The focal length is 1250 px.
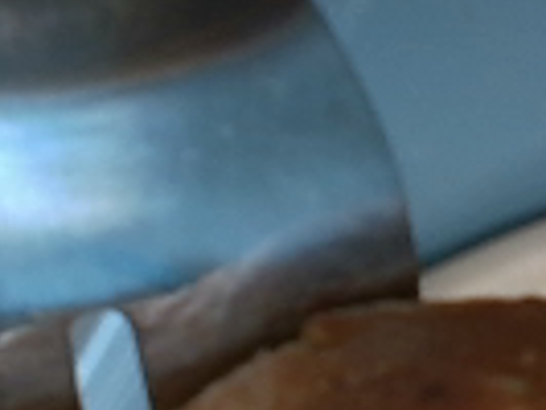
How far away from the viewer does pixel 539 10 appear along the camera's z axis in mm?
210

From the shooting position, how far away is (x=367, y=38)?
209mm

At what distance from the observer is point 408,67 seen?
21.3cm

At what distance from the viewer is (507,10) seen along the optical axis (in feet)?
0.686

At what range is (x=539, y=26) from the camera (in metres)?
0.212

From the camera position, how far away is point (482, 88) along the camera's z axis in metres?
0.217

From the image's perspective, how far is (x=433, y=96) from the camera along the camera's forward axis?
0.217m

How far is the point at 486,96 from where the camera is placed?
218 millimetres
